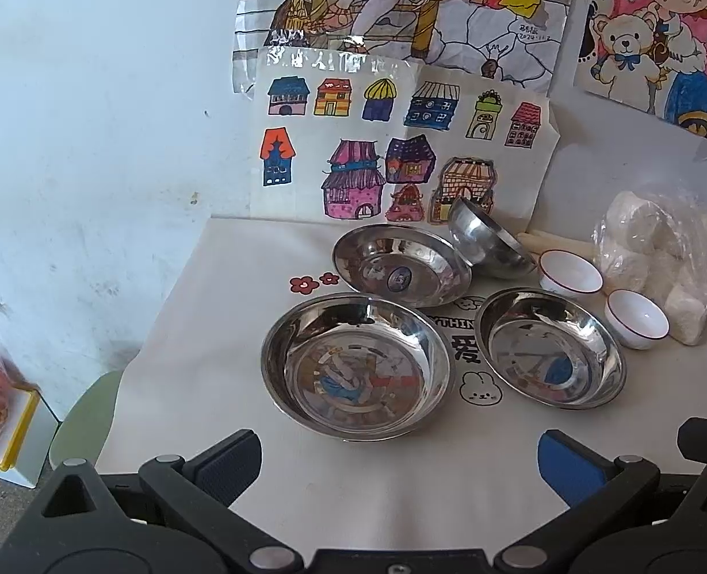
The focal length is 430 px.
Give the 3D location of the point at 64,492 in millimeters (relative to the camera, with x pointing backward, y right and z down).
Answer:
(-70, -64, 41)

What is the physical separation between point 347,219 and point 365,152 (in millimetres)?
102

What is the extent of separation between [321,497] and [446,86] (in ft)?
1.495

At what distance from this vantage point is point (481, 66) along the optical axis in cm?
44.7

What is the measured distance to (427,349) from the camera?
1.320 feet

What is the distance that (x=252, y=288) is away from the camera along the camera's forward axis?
47.9cm

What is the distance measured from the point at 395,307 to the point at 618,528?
0.368 metres

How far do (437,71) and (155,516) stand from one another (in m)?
0.506

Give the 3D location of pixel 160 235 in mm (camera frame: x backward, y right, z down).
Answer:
(-612, -297, -83)

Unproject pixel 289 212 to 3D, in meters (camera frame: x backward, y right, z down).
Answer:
(-0.587, -0.089, -0.103)

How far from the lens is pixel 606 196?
536mm

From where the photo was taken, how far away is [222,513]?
2.69 inches

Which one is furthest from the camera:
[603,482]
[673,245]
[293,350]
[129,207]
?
[129,207]

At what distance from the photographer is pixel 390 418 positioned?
1.150 feet

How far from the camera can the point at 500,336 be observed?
0.427 m

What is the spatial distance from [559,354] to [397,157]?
309 millimetres

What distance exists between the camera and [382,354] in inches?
16.20

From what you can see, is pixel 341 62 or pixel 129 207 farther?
pixel 129 207

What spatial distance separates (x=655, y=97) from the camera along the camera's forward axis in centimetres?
43.2

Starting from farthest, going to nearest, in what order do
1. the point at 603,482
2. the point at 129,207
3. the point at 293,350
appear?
the point at 129,207 → the point at 293,350 → the point at 603,482

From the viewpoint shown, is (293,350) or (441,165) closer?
(293,350)

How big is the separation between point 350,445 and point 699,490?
0.980 ft

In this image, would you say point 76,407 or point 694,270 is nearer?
point 694,270
